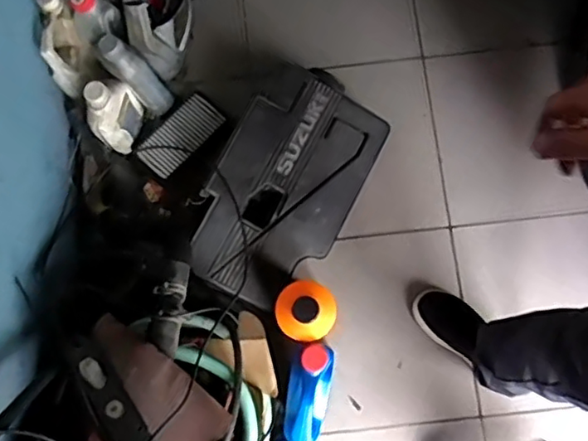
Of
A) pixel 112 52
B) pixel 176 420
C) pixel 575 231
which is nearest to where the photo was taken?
pixel 176 420

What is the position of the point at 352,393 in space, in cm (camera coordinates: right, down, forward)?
(12.4, 37.0, 128.6)

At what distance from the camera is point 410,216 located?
1335mm

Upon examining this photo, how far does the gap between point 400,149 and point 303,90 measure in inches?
10.90

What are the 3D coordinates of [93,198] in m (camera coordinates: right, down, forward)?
(-0.420, -0.046, 1.258)

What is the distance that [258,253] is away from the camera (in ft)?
3.975

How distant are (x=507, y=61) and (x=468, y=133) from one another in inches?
8.48

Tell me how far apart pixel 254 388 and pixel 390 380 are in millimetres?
371

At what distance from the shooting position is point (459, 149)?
1369 mm

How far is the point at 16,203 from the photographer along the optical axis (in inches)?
39.62

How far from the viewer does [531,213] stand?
1.343 meters

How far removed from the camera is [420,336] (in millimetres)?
1287

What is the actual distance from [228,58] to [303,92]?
0.294 metres

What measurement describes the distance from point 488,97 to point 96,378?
1045mm

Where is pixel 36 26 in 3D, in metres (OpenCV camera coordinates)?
(-0.501, -0.378, 1.172)

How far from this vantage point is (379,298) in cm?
129.4

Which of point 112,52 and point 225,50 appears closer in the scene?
point 112,52

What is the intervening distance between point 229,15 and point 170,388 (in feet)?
2.924

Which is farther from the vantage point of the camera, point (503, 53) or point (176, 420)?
point (503, 53)

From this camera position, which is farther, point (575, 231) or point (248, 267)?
point (575, 231)

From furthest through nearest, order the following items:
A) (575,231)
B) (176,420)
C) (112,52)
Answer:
(575,231), (112,52), (176,420)

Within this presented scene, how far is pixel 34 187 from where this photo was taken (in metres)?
1.087

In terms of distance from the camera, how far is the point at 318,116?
1.249 m
